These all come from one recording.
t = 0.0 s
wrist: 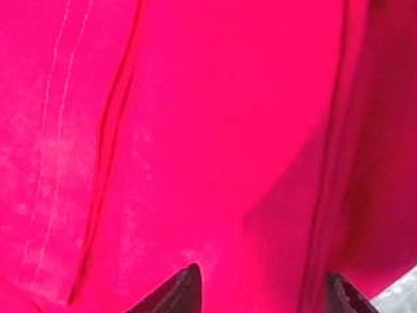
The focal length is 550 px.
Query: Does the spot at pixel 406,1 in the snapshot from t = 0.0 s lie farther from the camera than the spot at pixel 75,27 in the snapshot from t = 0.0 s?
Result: nope
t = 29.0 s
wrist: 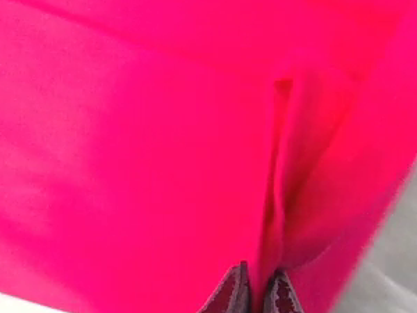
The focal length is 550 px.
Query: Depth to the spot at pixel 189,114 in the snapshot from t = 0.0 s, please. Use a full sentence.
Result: The distance between the lens and the spot at pixel 189,114 in the snapshot from t = 0.0 s is 15.6 cm.
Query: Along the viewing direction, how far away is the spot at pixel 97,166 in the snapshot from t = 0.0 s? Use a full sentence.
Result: Seen from the camera, the spot at pixel 97,166 in the snapshot from t = 0.0 s lies at a depth of 18.9 cm.
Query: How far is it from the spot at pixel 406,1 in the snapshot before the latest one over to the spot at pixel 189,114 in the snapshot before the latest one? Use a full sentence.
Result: In the real scene, the spot at pixel 406,1 in the snapshot before the latest one and the spot at pixel 189,114 in the snapshot before the latest one are separated by 6.4 cm, point to point.
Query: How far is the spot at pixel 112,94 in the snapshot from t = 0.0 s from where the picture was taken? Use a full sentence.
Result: The spot at pixel 112,94 in the snapshot from t = 0.0 s appears at a camera distance of 17.6 cm.
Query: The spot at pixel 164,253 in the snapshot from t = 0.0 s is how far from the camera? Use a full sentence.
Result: Measured from the camera, the spot at pixel 164,253 in the snapshot from t = 0.0 s is 17.4 cm away.
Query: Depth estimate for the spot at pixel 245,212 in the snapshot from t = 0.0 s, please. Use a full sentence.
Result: The spot at pixel 245,212 in the snapshot from t = 0.0 s appears at a camera distance of 15.5 cm.
